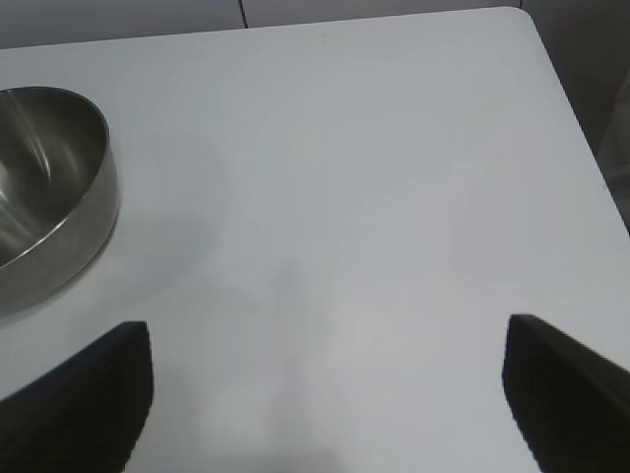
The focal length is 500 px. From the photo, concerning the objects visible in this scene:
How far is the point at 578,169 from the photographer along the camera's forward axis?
423 mm

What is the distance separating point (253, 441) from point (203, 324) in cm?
8.6

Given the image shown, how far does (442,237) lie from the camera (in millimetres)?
384

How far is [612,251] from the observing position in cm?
36.9

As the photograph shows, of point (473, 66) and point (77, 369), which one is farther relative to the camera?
point (473, 66)

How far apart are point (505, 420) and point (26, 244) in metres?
0.372

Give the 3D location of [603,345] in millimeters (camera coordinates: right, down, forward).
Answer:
(181, 76, 324)

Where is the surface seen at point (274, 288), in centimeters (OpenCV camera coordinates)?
(-3.2, 4.5, 36.0)

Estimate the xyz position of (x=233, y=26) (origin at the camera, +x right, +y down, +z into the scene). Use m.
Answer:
(-0.104, -0.245, 0.625)

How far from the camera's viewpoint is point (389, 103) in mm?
493

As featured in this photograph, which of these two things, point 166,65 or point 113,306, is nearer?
point 113,306

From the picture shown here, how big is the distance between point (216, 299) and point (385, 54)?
337mm

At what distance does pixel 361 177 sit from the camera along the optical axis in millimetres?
430

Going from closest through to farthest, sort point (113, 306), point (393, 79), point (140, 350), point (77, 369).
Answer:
point (77, 369) → point (140, 350) → point (113, 306) → point (393, 79)

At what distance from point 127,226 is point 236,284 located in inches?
4.29

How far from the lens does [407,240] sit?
1.260 feet

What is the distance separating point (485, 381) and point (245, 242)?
0.194 metres

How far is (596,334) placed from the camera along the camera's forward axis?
0.328 meters

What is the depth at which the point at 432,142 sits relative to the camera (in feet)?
1.488

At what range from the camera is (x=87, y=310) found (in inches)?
13.90

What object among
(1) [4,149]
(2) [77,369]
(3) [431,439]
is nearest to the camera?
(2) [77,369]

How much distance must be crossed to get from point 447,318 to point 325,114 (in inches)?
9.37

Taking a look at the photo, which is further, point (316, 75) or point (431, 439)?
point (316, 75)
